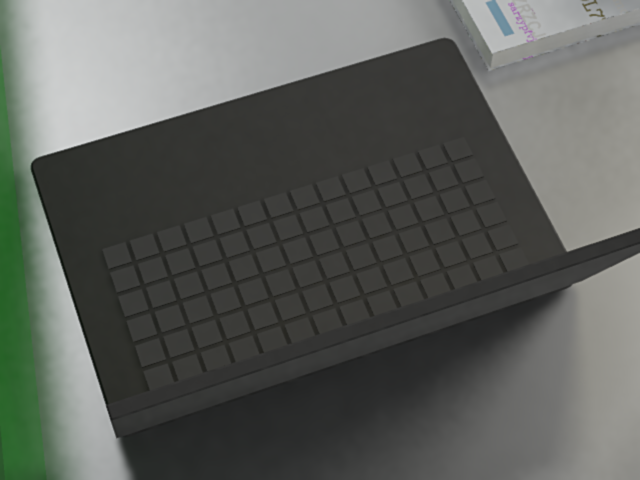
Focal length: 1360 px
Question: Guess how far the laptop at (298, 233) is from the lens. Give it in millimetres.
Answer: 914 millimeters.

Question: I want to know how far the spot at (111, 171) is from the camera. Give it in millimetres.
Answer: 939 millimeters.

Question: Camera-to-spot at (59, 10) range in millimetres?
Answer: 1025 millimeters.

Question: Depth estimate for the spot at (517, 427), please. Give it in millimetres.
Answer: 860 millimeters.

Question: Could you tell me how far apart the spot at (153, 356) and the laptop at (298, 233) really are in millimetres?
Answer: 130 millimeters.

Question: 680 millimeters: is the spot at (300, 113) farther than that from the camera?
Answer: Yes.

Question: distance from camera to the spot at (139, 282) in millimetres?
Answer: 896 millimeters.

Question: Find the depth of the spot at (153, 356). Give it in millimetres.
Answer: 868 millimeters.

